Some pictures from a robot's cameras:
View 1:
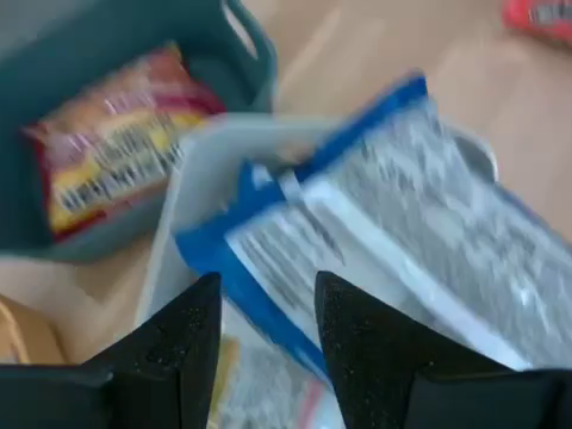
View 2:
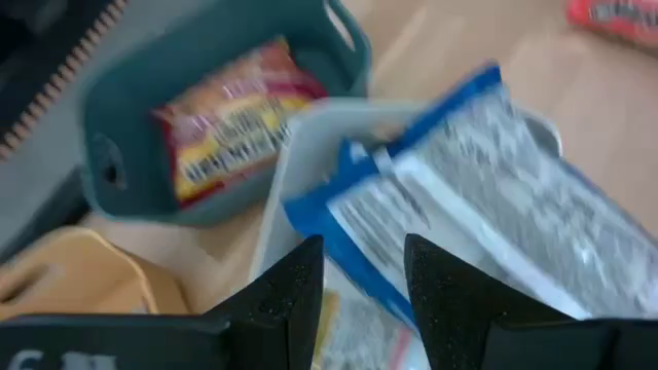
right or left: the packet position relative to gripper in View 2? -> left
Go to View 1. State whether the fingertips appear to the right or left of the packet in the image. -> right
